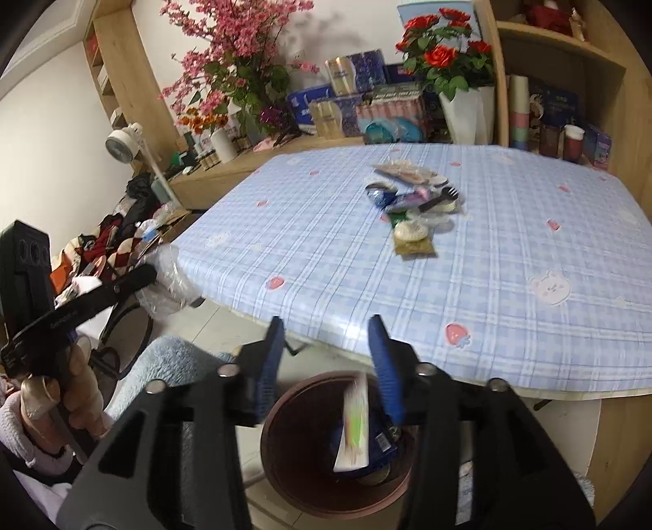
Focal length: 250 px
How far do you reckon the point at (445, 171) is from the point at (242, 59)? Answer in a sentence. Answer: A string stretched from the point at (445, 171) to the point at (242, 59) would measure 97.9 centimeters.
Next: the point at (242, 59) or the point at (190, 138), which is closer to the camera? Answer in a sentence. Answer: Between the point at (242, 59) and the point at (190, 138), the one that comes first in depth is the point at (242, 59).
How far does the point at (183, 317) lie from the point of view of this shot? Answer in a sentence. Answer: Seen from the camera, the point at (183, 317) lies at a depth of 112.0 centimeters.
How far is the point at (139, 180) from where the picture was taken? Answer in a sentence. Answer: The camera sees the point at (139, 180) at a depth of 148.0 centimeters.
What's the depth of the point at (225, 255) in this frame? Tell me briefly. Answer: The depth at the point at (225, 255) is 46.8 centimeters.
Need to know how much deeper the point at (256, 107) is than the point at (445, 171). Answer in a sentence. Answer: With the point at (445, 171) set to zero depth, the point at (256, 107) sits at 55.6 centimeters.
What is the distance between the point at (225, 255) and the point at (139, 180), measured point to point? Answer in a sentence. Answer: The distance separating the point at (225, 255) and the point at (139, 180) is roughly 172.4 centimeters.
